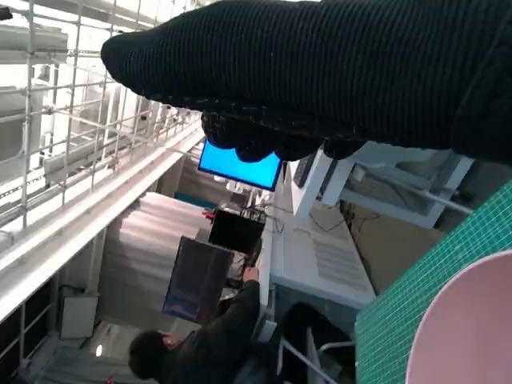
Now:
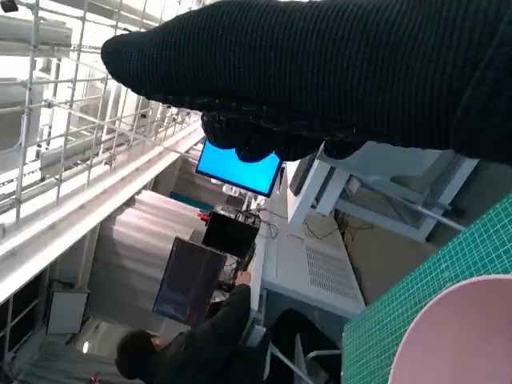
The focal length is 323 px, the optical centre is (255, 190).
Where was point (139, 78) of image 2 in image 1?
on the gripper
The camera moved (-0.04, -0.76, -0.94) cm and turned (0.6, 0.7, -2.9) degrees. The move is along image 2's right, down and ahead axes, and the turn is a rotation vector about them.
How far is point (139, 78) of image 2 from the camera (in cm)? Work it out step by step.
Match in image 1: it moves with the camera, so can't triangulate
Depth by eye ≈ 8.1 cm
